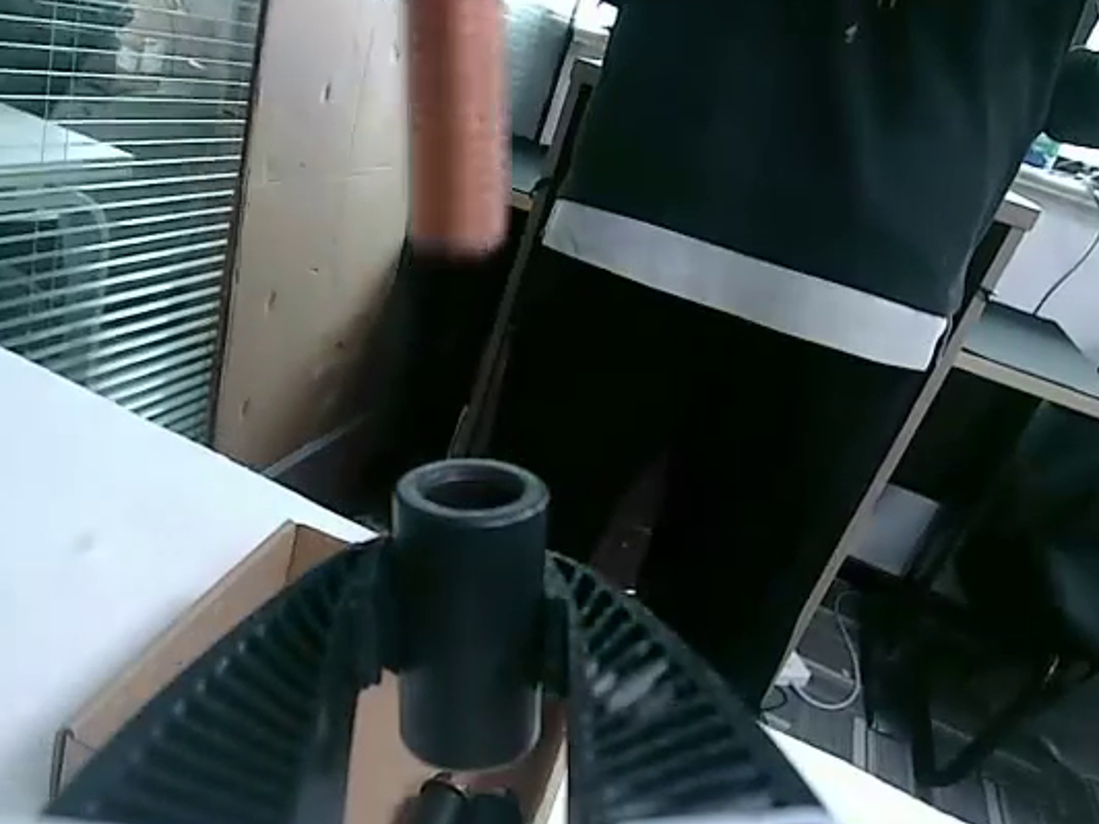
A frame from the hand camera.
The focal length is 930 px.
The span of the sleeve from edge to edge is 0.022 m.
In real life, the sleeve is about 0.046 m long.
